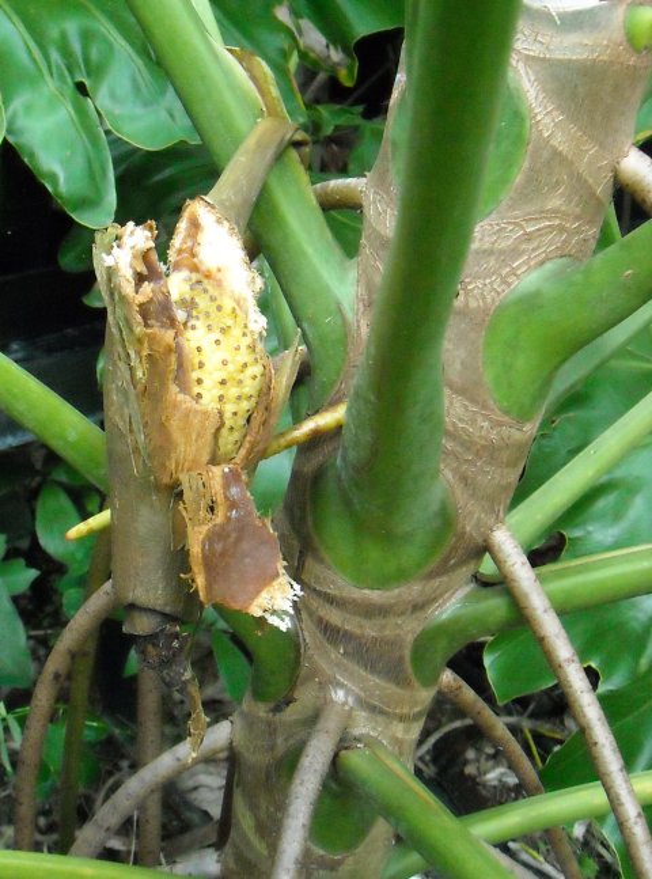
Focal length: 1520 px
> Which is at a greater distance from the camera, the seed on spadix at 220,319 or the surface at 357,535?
That's the surface at 357,535.
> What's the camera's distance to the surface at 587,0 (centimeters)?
It's 97.5 cm away.
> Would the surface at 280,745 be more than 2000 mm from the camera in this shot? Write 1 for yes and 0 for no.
0
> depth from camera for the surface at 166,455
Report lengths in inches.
32.3 in or so.
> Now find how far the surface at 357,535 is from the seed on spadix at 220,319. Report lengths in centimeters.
They're about 25.8 cm apart.
